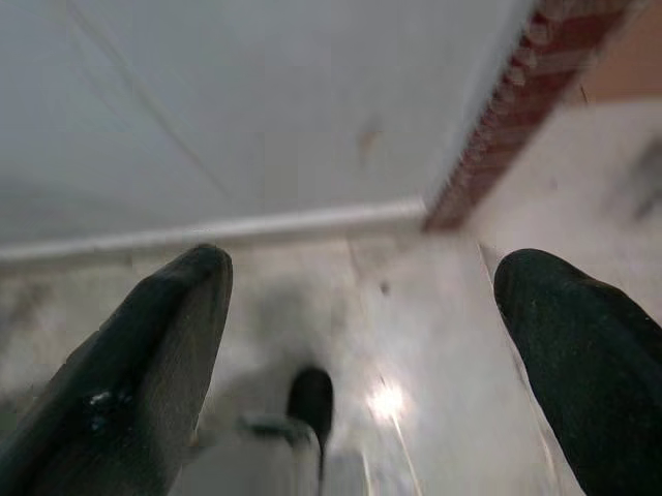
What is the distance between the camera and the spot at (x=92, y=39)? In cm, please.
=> 29.5 cm
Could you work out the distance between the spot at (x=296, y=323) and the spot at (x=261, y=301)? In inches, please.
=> 2.6 in
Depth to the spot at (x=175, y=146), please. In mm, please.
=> 436 mm
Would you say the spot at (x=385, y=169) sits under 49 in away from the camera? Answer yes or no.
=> Yes
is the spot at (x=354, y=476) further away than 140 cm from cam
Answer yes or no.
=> No
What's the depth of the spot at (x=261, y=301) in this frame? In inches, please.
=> 26.8 in
